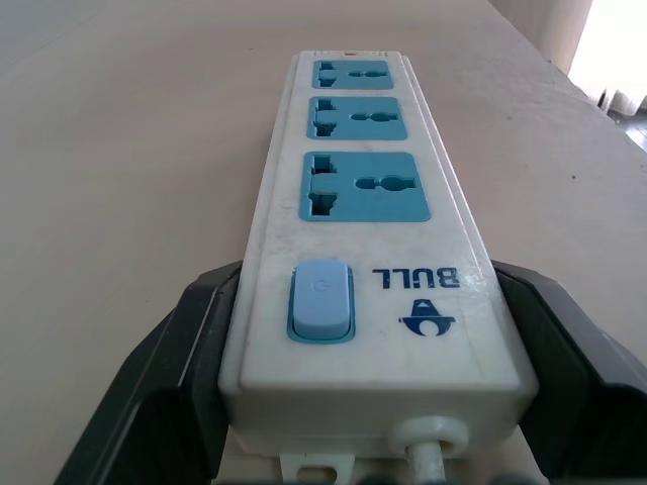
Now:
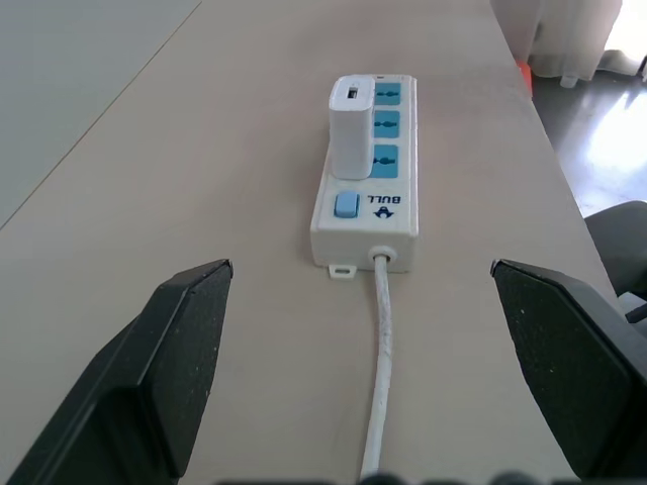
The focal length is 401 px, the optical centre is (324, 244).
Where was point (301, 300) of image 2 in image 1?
out of view
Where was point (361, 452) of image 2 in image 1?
out of view
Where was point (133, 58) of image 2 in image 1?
out of view
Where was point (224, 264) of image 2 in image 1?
on the gripper
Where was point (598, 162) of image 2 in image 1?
hidden
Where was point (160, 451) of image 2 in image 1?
on the gripper
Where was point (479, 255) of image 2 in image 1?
out of view
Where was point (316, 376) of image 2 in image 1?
out of view
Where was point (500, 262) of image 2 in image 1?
on the gripper
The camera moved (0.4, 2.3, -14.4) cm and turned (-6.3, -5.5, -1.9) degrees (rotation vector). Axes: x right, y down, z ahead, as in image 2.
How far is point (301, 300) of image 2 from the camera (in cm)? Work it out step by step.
Same point in image 1: out of view, so can't triangulate
Depth by eye: about 22.7 cm
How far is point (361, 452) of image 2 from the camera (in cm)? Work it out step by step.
Same point in image 1: out of view, so can't triangulate
Depth by eye: about 17.3 cm
